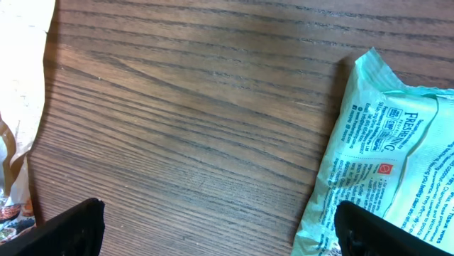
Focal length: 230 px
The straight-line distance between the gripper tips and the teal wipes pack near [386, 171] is 7 centimetres.
